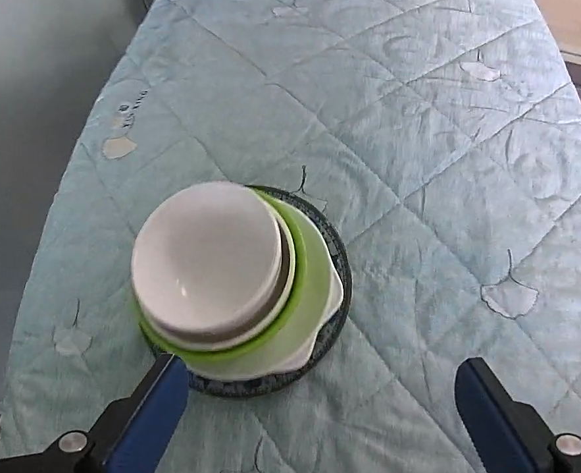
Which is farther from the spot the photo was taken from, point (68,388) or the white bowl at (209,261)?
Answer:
point (68,388)
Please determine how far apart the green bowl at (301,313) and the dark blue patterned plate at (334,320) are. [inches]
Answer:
1.4 in
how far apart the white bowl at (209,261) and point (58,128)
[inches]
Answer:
36.5 in
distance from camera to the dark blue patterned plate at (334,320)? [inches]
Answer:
11.1 in
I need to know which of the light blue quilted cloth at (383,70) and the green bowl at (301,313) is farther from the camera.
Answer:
the light blue quilted cloth
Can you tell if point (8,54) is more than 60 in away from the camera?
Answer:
nope
